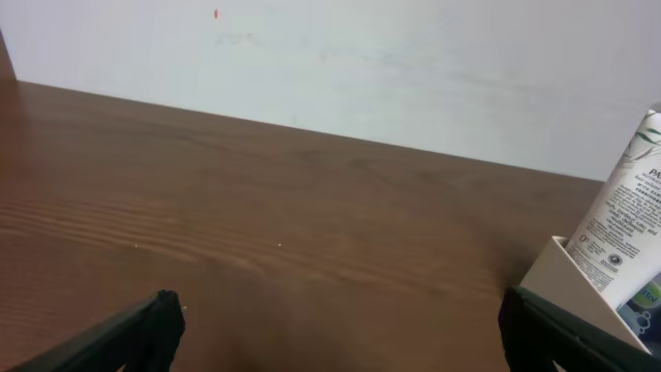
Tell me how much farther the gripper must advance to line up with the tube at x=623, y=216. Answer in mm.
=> Around 129 mm forward.
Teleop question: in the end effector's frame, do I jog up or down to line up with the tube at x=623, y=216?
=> To aim directly at the tube at x=623, y=216, the end effector must shift, in its own frame, down.
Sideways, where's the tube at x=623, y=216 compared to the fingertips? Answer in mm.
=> For the tube at x=623, y=216: 203 mm to the right.
